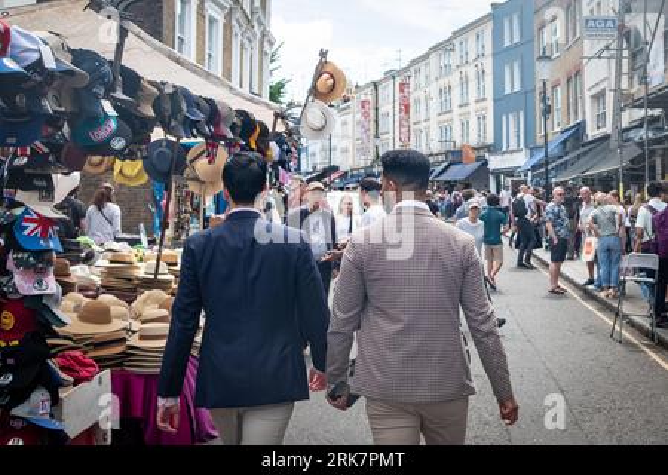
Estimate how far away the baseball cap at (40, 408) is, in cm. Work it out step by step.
Endpoints: (10, 412), (63, 429)
True size ~ 28.9 cm
Size in the image = sqrt((63 - 10)**2 + (429 - 412)**2) = 56 px
Focal length ~ 710 px
Distance = focal length * true size / size in the image = 710 * 28.9 / 56 = 366.4 cm
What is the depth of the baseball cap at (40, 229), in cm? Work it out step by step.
Endpoints: (12, 229), (58, 229)
True size ~ 23.8 cm
Size in the image = 58 - 12 = 46 px
Distance = focal length * true size / size in the image = 710 * 23.8 / 46 = 367.3 cm
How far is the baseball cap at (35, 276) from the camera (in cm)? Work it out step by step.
Endpoints: (6, 267), (54, 267)
True size ~ 24.6 cm
Size in the image = 54 - 6 = 48 px
Distance = focal length * true size / size in the image = 710 * 24.6 / 48 = 363.9 cm
